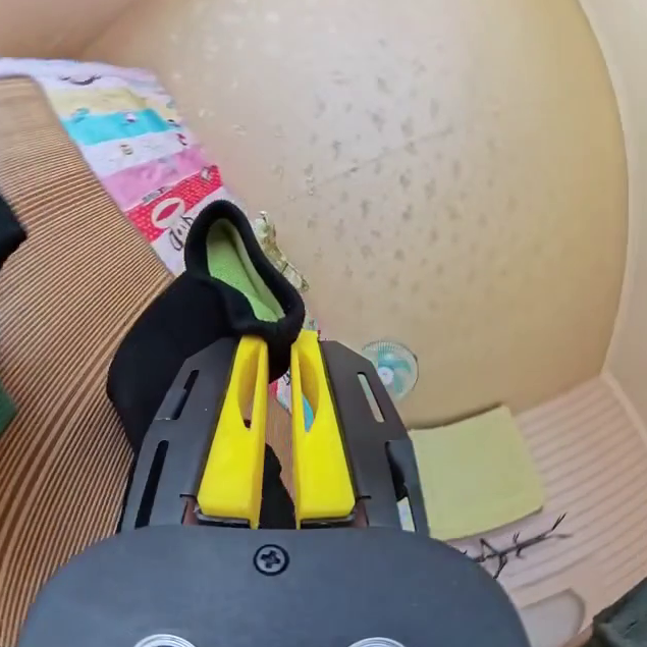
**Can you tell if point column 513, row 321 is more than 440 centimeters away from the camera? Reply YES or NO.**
NO.

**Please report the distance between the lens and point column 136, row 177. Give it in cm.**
68.7 centimeters.

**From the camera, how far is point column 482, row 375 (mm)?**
2261 millimeters.

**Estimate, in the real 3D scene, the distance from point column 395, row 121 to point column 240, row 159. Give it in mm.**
803 millimeters.

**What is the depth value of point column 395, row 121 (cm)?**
121.7 centimeters.

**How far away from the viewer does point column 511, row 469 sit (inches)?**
78.8 inches.

